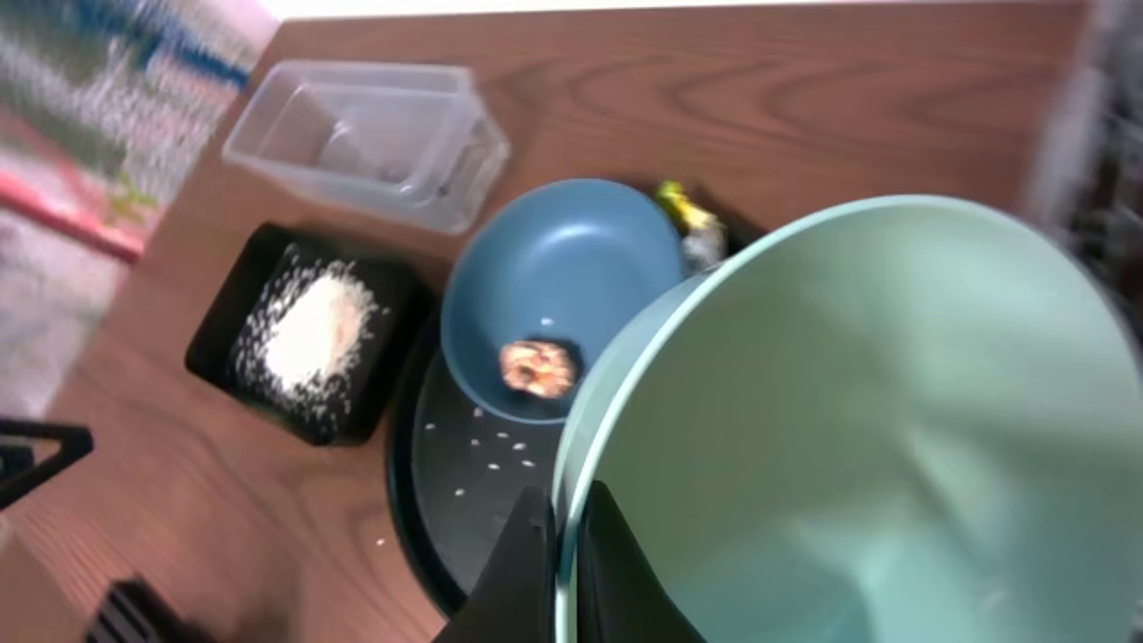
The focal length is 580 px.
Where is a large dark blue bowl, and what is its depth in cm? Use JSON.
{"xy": [574, 259], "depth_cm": 50.2}
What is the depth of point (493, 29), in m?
0.686
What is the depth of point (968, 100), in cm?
41.9
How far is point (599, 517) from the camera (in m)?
0.084
